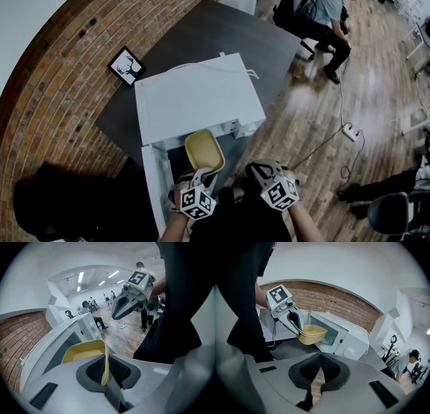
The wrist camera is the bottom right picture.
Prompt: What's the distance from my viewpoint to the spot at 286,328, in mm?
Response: 339 mm

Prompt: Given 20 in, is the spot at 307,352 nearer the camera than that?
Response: Yes

